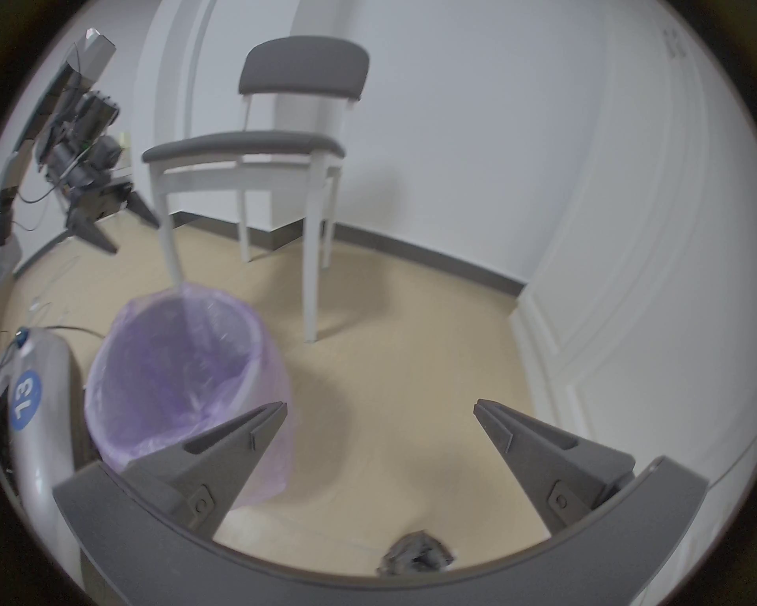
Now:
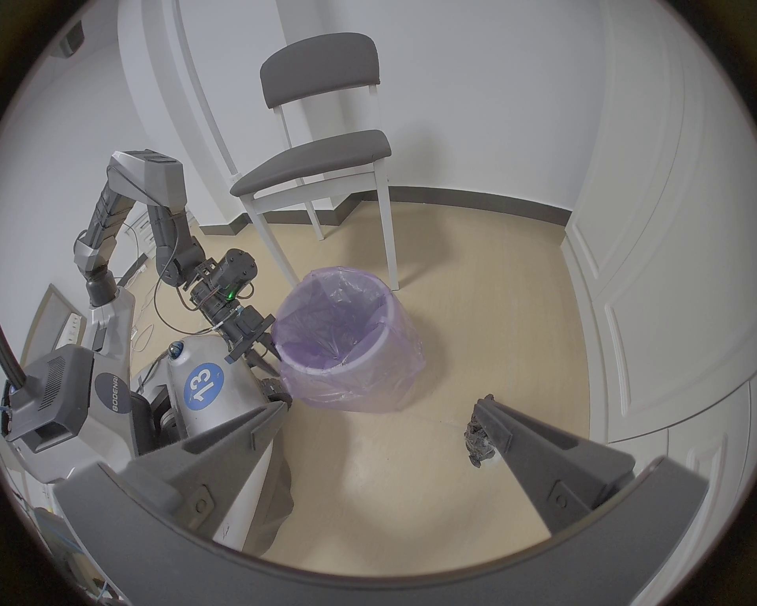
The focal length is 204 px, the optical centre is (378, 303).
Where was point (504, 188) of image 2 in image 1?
[459, 250]
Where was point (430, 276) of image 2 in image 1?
[359, 331]
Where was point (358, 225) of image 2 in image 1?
[293, 256]
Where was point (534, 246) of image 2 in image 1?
[484, 314]
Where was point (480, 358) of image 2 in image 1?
[410, 451]
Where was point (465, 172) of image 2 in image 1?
[422, 225]
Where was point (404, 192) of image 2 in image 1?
[355, 233]
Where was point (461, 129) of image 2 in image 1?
[429, 179]
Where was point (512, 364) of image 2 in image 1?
[453, 460]
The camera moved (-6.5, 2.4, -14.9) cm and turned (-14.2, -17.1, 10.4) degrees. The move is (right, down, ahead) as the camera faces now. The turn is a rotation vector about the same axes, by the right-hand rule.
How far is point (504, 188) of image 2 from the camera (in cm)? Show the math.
In image 1: (459, 250)
Lens distortion: too large to triangulate
Estimated depth ~ 81.2 cm
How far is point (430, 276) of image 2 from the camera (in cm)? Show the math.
In image 1: (359, 331)
Lens distortion: small
Without the rotation = (359, 331) rotated by (14.2, 17.1, -10.4) degrees = (421, 277)
Disparity in x = 421 - 430 = -9 px, too small to triangulate
Estimated depth ~ 70.3 cm
